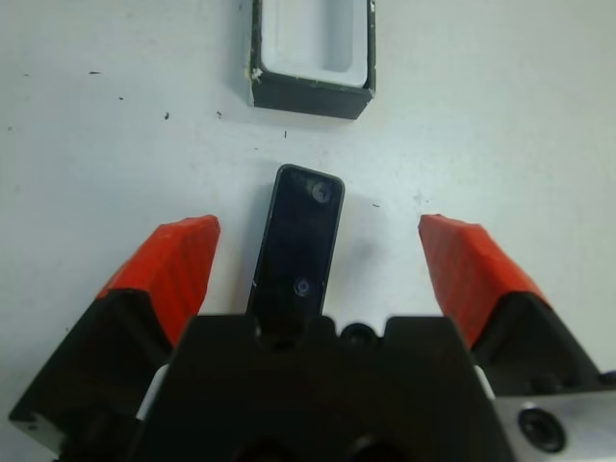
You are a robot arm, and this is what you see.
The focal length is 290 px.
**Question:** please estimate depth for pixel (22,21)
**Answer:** 10.1 cm

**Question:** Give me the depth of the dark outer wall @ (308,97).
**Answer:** 11.6 cm

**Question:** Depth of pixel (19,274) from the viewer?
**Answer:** 9.8 cm

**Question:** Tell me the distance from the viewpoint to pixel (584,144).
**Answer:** 17.4 cm

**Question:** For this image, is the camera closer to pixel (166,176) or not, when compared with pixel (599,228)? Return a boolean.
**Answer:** true

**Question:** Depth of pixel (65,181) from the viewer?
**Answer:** 10.3 cm

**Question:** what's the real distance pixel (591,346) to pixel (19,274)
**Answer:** 27.9 cm

